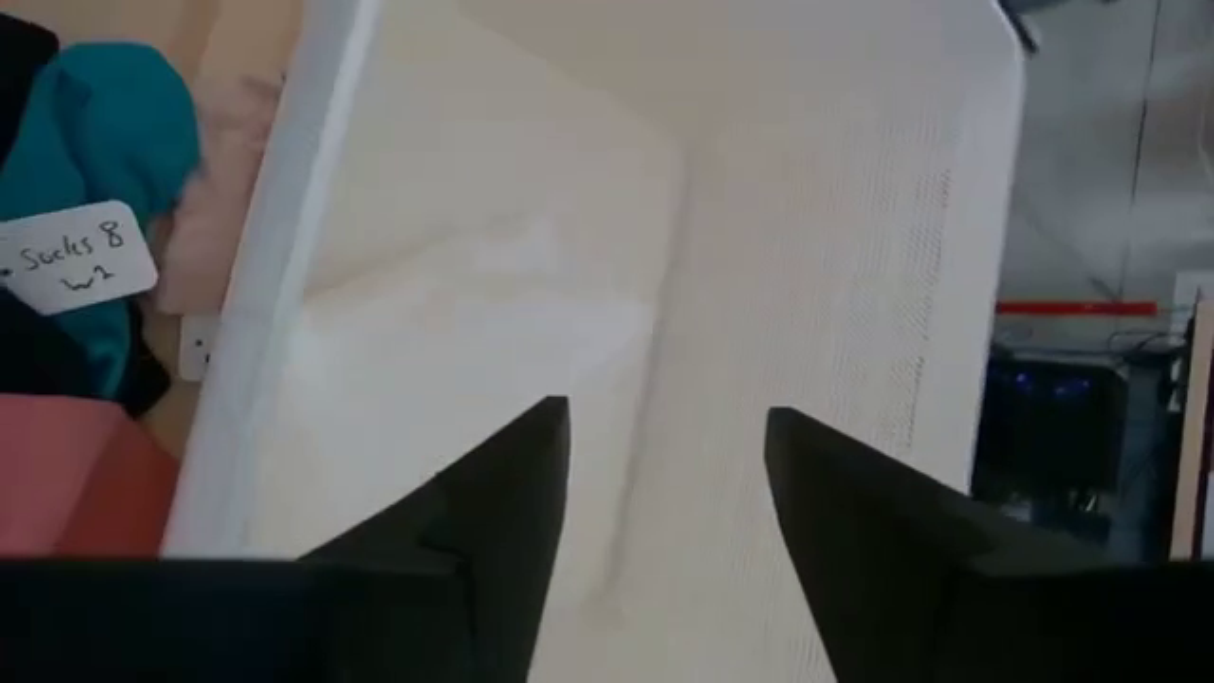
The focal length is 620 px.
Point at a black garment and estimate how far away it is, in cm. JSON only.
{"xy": [35, 54], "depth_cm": 23.1}
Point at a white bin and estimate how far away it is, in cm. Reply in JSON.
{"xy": [638, 205], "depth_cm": 42.8}
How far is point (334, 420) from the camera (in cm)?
31.6
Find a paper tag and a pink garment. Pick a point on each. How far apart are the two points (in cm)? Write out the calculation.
Paper tag: pixel (78, 264), depth: about 22.4 cm
Pink garment: pixel (238, 105), depth: about 28.4 cm
Offset in the image plane: about 8.5 cm
Depth offset = 28.4 - 22.4 = 6.0 cm
Distance = sqrt(offset in the image plane^2 + depth offset^2) = sqrt(8.5^2 + 6.0^2) = 10.4 cm
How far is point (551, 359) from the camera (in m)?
0.391
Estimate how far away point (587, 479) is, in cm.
41.2
